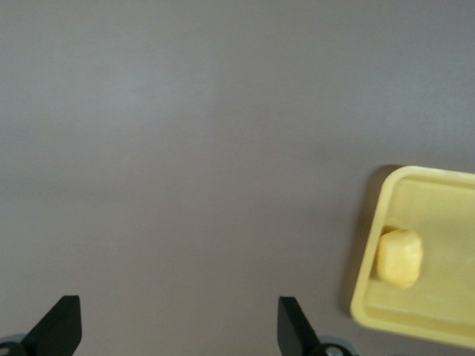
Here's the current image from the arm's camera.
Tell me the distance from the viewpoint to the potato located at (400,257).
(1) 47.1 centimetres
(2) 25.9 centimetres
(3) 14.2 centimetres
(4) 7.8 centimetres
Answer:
1
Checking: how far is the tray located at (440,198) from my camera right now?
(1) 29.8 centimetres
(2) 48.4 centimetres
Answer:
2
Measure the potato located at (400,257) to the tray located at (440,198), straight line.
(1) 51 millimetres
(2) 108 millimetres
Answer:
2
